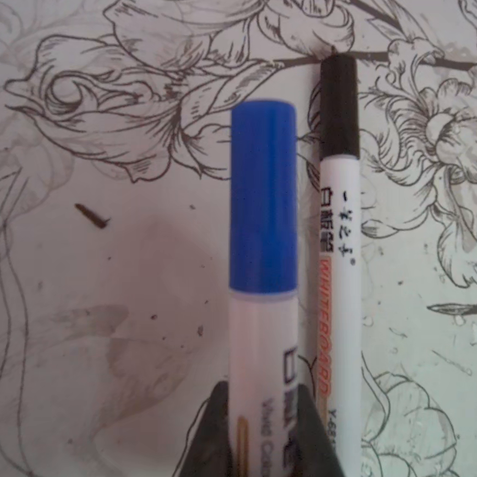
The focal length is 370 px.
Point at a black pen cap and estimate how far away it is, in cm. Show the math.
Location: (341, 143)
Endpoints: (337, 54), (340, 154)
Size in the image = sqrt((340 - 337)^2 + (154 - 54)^2) = 100 px
Actual size ≈ 3.4 cm
Depth = focal length * actual size / size in the image = 370 * 3.4 / 100 = 12.6 cm
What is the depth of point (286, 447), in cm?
7.0
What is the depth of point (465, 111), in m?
0.155
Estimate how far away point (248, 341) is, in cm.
6.9
